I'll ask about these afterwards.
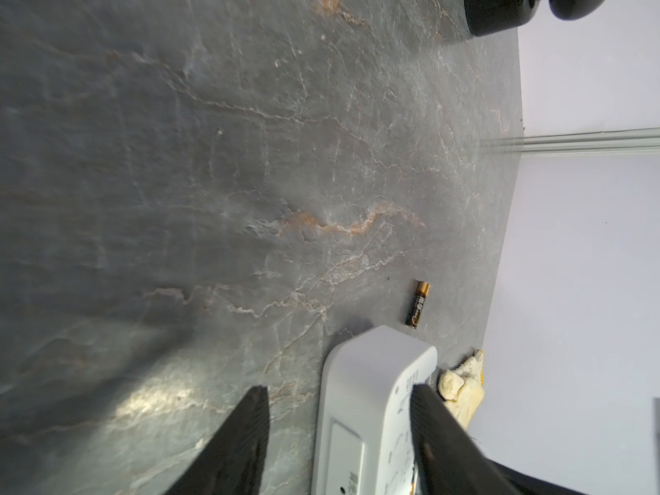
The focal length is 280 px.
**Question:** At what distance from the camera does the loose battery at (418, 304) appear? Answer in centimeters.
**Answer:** roughly 26.2 cm

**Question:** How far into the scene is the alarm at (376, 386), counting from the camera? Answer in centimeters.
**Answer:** roughly 14.5 cm

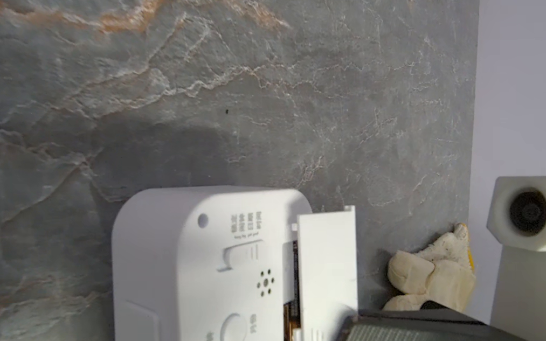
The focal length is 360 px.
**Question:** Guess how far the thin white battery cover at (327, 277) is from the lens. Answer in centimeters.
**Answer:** roughly 13.3 cm

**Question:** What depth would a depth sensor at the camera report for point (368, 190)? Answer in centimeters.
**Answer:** roughly 31.1 cm

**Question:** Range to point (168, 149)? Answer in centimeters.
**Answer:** roughly 15.6 cm

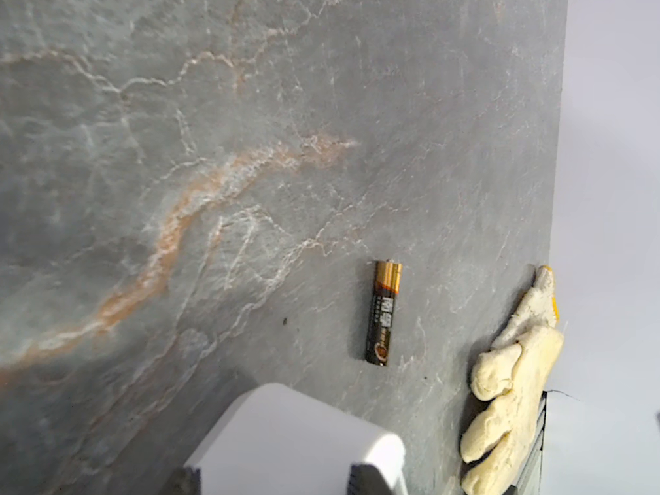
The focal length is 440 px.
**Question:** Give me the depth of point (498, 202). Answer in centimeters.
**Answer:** roughly 37.0 cm

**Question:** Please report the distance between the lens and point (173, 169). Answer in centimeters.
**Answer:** roughly 10.5 cm

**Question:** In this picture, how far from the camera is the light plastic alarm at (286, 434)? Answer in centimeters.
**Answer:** roughly 11.2 cm

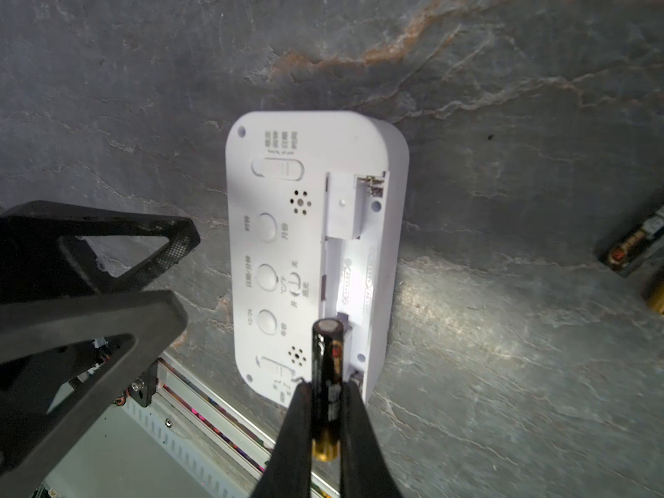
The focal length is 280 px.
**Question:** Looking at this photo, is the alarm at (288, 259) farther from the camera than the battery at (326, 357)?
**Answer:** yes

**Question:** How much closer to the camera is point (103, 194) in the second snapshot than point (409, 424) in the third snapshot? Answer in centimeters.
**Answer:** 12.0 cm

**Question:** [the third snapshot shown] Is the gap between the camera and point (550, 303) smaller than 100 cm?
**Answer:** yes

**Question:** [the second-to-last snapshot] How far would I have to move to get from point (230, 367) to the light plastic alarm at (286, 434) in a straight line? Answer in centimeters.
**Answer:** roughly 2.7 cm

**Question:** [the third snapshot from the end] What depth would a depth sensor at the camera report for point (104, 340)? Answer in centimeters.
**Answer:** roughly 13.0 cm

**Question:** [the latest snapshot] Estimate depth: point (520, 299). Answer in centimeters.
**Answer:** roughly 13.4 cm

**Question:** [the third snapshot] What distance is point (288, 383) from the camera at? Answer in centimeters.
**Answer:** roughly 15.4 cm

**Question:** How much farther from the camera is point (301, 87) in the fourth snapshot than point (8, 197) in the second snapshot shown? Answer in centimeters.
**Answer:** 4.1 cm

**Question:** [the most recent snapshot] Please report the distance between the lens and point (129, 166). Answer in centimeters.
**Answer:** roughly 22.3 cm

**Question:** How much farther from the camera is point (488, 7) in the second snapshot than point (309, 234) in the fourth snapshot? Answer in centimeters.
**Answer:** 53.9 cm

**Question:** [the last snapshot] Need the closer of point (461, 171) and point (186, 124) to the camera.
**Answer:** point (461, 171)

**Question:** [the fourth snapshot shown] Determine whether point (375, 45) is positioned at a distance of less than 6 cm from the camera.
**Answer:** no

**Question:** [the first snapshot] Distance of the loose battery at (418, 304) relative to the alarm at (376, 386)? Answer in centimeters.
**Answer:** roughly 13.2 cm

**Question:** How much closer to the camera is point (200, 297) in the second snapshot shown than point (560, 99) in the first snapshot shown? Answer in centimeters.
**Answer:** 48.1 cm

